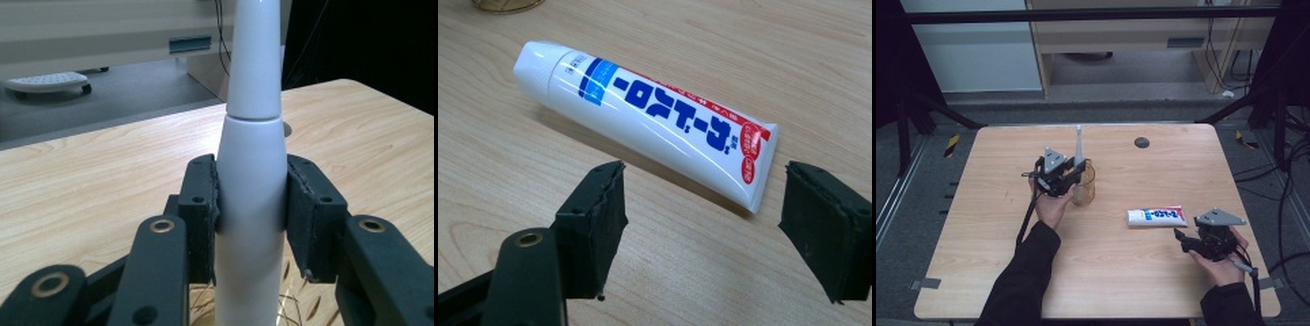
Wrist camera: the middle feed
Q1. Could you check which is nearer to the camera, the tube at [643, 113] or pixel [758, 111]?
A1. The tube at [643, 113].

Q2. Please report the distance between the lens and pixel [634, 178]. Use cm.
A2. 16.7 centimeters.

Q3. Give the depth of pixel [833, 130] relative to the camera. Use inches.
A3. 7.1 inches.

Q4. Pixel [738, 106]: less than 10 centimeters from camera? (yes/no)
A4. No.

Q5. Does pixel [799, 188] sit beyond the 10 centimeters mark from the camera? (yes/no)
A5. No.

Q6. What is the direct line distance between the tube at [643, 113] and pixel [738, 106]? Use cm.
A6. 7.4 centimeters.

